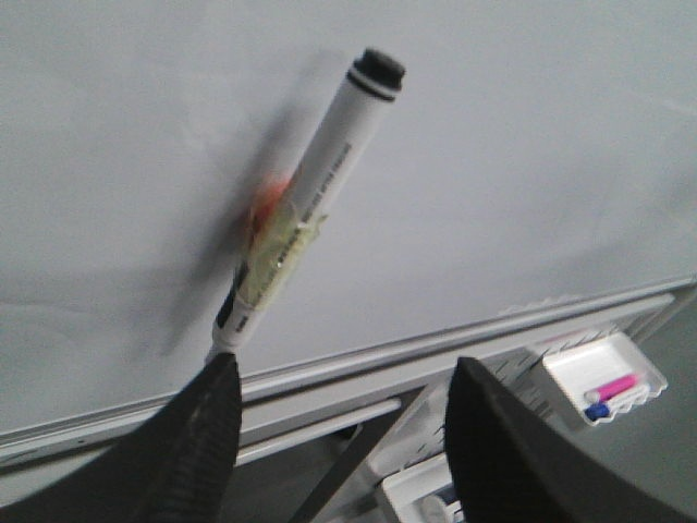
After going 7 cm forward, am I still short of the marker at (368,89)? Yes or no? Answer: no
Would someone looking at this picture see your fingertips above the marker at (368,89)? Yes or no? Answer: no
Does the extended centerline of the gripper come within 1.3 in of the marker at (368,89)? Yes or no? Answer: no
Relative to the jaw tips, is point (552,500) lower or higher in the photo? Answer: lower
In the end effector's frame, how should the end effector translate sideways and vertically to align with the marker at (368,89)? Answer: right by 0.6 cm, up by 5.9 cm
